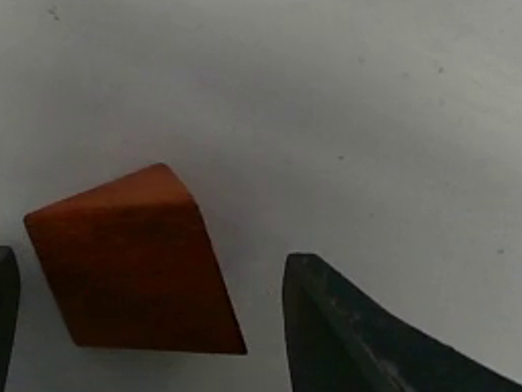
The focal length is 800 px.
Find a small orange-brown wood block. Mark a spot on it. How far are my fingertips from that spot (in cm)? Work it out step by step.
Where the fingertips would meet: at (148, 268), depth ≈ 14.9 cm
Small orange-brown wood block: at (135, 277), depth ≈ 14.6 cm
Forward = object depth - fingertip depth = 14.6 - 14.9 = -0.3 cm
Right of the fingertips ≈ -0.2 cm
Down from the fingertips ≈ 0.1 cm
Straight-line distance = √(forward² + right² + down²) = √((-0.3)² + (-0.2)² + 0.1²) = 0.4 cm
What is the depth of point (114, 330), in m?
0.152
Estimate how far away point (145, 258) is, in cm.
14.4
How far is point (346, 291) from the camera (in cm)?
12.0
